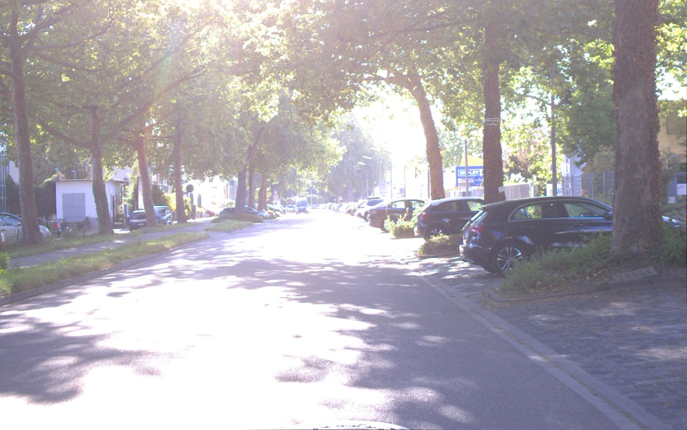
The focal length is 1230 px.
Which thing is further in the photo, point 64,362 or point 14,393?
point 64,362

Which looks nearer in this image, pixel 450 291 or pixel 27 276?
pixel 450 291

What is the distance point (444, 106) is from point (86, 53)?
1384 cm

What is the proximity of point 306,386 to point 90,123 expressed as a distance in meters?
53.8

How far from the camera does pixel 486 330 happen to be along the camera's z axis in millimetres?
13866

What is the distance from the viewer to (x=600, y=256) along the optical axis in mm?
18229

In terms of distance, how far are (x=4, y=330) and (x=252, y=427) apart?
7771mm

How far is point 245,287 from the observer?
67.1 ft

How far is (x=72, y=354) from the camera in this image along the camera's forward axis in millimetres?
12066

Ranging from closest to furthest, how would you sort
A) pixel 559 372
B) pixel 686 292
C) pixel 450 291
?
1. pixel 559 372
2. pixel 686 292
3. pixel 450 291

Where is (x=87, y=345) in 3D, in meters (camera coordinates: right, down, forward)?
(-2.67, 1.41, 12.91)

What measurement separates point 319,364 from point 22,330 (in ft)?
17.7

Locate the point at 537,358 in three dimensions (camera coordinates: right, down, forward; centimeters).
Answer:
(184, 137, 1146)

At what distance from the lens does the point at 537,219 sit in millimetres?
22604

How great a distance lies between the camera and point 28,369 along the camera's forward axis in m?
11.2

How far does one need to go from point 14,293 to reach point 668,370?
1332 cm

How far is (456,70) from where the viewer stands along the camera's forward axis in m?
45.8

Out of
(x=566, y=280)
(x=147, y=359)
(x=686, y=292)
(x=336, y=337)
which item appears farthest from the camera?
(x=566, y=280)

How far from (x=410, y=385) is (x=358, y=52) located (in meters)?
26.4

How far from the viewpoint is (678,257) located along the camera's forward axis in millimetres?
17544

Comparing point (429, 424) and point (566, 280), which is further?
point (566, 280)

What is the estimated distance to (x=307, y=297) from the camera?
60.8ft

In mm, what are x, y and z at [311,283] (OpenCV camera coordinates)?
(-526, 1267, 21402)
